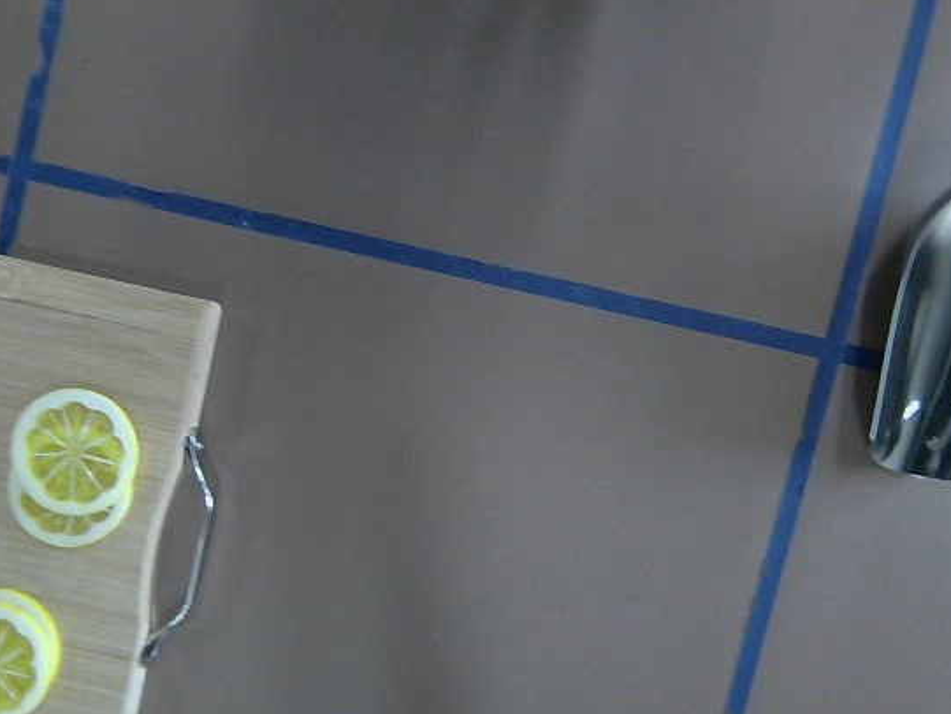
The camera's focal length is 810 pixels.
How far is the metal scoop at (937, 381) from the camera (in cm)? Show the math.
True span ~ 12.5 cm
Endpoints: (937, 204), (937, 477)
Span in the image = 477 - 204 = 273 px
Distance from the camera = focal length * true span / span in the image = 810 * 12.5 / 273 = 37.1 cm
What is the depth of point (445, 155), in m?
0.39
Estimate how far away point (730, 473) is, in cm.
39.1
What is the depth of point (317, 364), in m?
0.39
